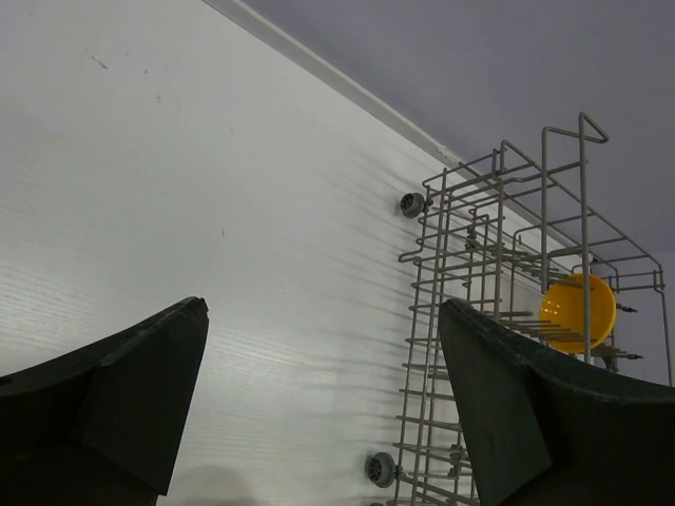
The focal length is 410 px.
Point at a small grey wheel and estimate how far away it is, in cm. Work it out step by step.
Pixel: (381, 466)
Edges: (366, 470), (396, 470)
Size in pixels = 396 - 366 = 30 px
Actual size ~ 3.3 cm
Distance from the camera = focal length * actual size / size in pixels = 410 * 3.3 / 30 = 45.1 cm
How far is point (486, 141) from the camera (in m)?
0.64
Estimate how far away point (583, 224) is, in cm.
36.2
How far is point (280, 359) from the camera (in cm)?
42.4
